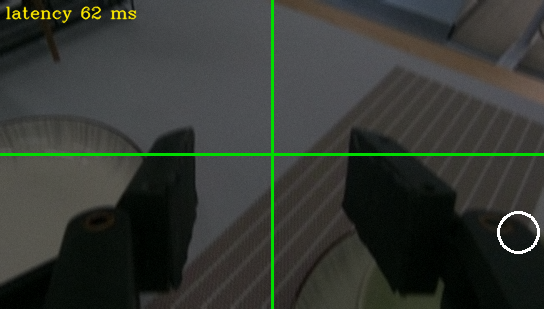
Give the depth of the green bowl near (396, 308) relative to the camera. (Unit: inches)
7.4
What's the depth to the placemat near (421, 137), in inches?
12.5
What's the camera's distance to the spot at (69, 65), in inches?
14.1
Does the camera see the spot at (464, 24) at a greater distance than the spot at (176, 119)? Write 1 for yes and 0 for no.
1
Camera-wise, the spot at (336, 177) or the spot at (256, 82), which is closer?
spot at (336, 177)
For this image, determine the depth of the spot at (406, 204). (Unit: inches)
2.9
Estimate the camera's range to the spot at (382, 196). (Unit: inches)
3.2
